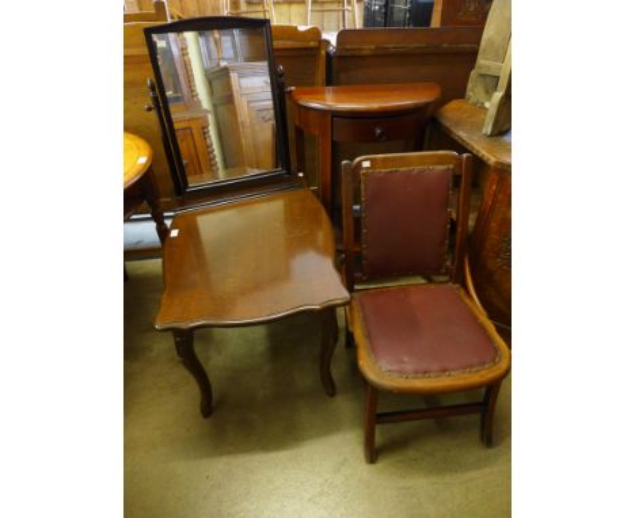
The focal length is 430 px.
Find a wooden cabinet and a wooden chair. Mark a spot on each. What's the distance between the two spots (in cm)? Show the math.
Wooden cabinet: at (490, 208), depth ≈ 131.4 cm
Wooden chair: at (421, 311), depth ≈ 118.8 cm
Offset in the image plane ≈ 38.2 cm
Depth offset = 131.4 − 118.8 = 12.6 cm
Total distance = √(offset in the image plane² + depth offset²) = √(38.2² + 12.6²) = 40.2 cm
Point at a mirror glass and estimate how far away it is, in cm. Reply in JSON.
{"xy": [219, 102], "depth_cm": 140.3}
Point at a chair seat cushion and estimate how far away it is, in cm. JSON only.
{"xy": [425, 331], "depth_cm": 112.9}
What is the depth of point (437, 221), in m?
1.231
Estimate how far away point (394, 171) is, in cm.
117.0
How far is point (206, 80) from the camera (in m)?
1.358
